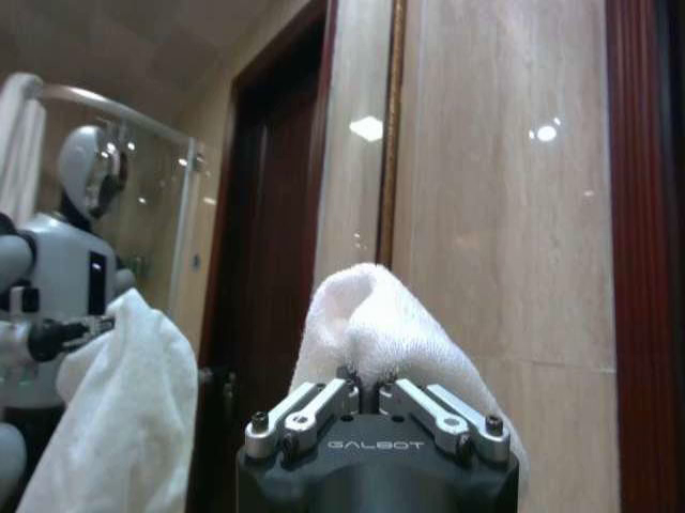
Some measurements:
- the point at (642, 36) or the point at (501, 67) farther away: point at (501, 67)
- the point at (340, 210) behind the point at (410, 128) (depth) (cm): 15
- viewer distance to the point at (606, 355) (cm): 54
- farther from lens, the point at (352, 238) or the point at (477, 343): point at (352, 238)
